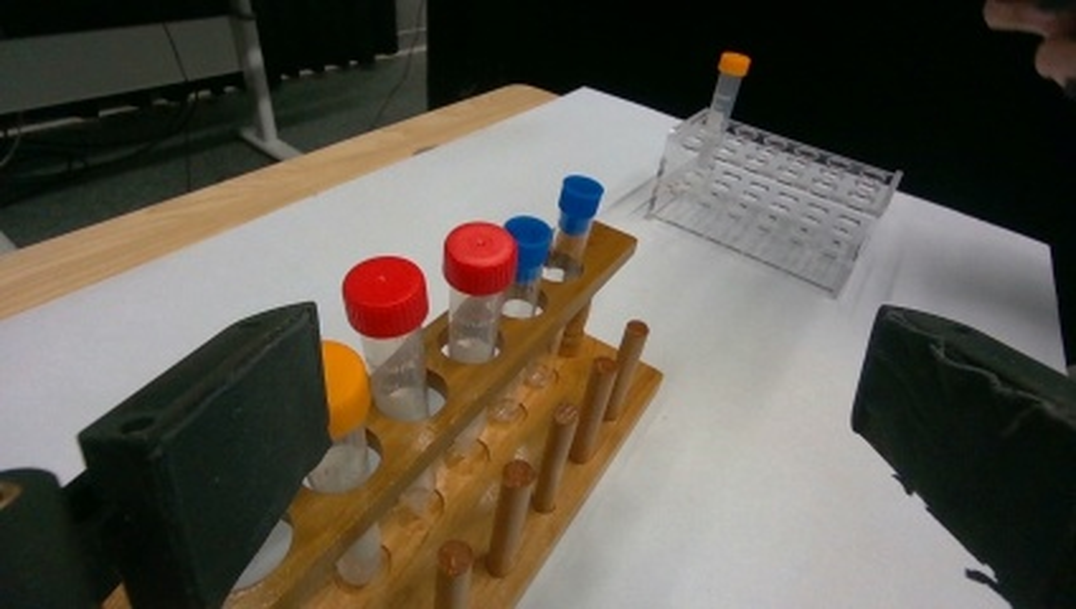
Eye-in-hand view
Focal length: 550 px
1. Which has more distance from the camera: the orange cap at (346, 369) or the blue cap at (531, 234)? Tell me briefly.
The blue cap.
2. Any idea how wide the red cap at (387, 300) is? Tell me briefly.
Approximately 0.019 m.
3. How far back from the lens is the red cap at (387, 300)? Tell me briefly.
The camera is 0.132 m from the red cap at (387, 300).
